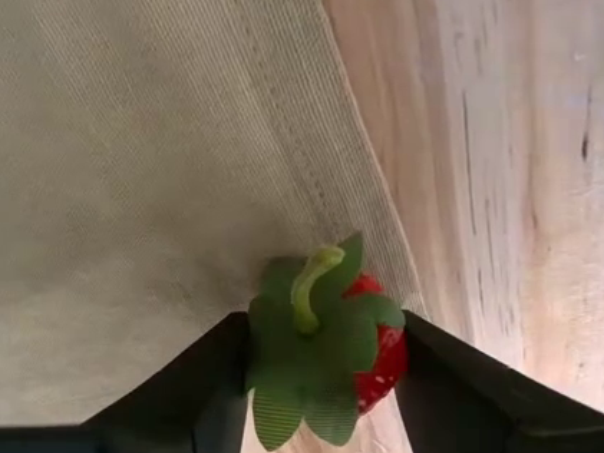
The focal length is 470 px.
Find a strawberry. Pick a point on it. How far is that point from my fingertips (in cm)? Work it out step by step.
Where the fingertips would meet: at (324, 331), depth ≈ 10.9 cm
Strawberry: at (324, 356), depth ≈ 8.9 cm
Ahead = object depth − fingertip depth = 8.9 − 10.9 = -2.0 cm
Right of the fingertips ≈ -0.2 cm
Down from the fingertips ≈ 0.1 cm
Total distance = √(ahead² + right² + down²) = √((-2.0)² + (-0.2)² + 0.1²) = 2.0 cm
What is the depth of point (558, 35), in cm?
7.9
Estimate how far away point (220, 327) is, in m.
0.10
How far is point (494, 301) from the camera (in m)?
0.11
